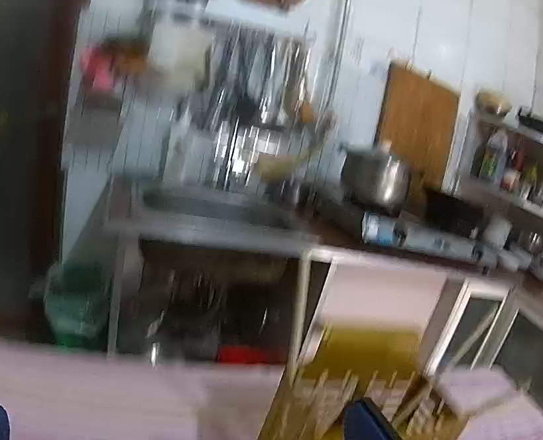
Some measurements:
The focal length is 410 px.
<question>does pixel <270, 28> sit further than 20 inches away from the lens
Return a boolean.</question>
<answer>True</answer>
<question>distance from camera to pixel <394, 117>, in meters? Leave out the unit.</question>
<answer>1.690</answer>
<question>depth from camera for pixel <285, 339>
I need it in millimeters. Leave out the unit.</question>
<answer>1307</answer>
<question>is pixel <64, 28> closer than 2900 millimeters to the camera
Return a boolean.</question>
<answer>True</answer>
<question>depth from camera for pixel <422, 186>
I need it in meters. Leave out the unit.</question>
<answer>1.707</answer>
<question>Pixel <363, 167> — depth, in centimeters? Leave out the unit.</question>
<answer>132.3</answer>
